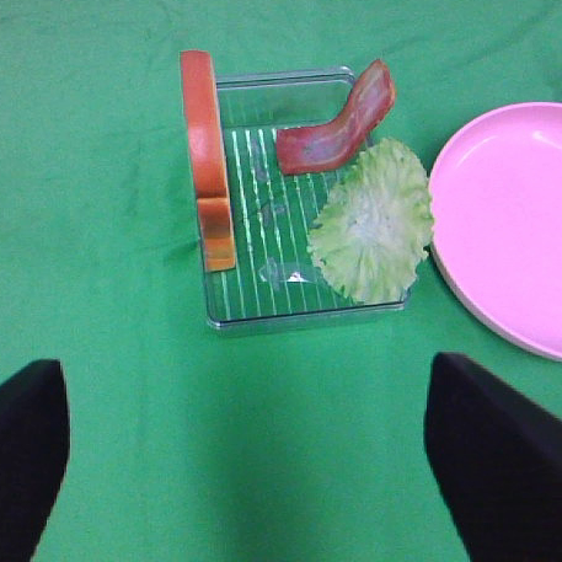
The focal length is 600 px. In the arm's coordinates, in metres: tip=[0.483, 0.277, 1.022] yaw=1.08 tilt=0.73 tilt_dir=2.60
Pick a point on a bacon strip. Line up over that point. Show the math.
Bacon strip: at (314, 149)
Spot straight below the gripper: (211, 451)
Offset right in the image ~ 0.075 m
Offset up in the image ~ 0.228 m
Image right, in the arm's axes = (cos(yaw), sin(yaw)) = (cos(1.08), sin(1.08)) = (0.471, 0.882)
Image up, in the arm's axes = (-sin(yaw), cos(yaw)) = (-0.882, 0.471)
Move = offset right * image right + offset up * image up = 0.075 * (0.471, 0.882) + 0.228 * (-0.882, 0.471) = (-0.166, 0.174) m
Goal = tip + move = (0.483, 0.277) + (-0.166, 0.174) = (0.317, 0.451) m
Length of the move = sqrt((-0.166)**2 + 0.174**2) = 0.240 m
Already lined up (within 0.02 m)? 0.240 >= 0.02, so no
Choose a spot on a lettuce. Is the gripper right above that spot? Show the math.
Lettuce: at (372, 233)
Spot straight below the gripper: (211, 451)
Offset right in the image ~ 0.108 m
Offset up in the image ~ 0.145 m
Image right, in the arm's axes = (cos(yaw), sin(yaw)) = (cos(1.08), sin(1.08)) = (0.471, 0.882)
Image up, in the arm's axes = (-sin(yaw), cos(yaw)) = (-0.882, 0.471)
Move = offset right * image right + offset up * image up = 0.108 * (0.471, 0.882) + 0.145 * (-0.882, 0.471) = (-0.077, 0.164) m
Goal = tip + move = (0.483, 0.277) + (-0.077, 0.164) = (0.406, 0.441) m
Length of the move = sqrt((-0.077)**2 + 0.164**2) = 0.181 m
Lined up (within 0.02 m)? 0.181 >= 0.02, so no
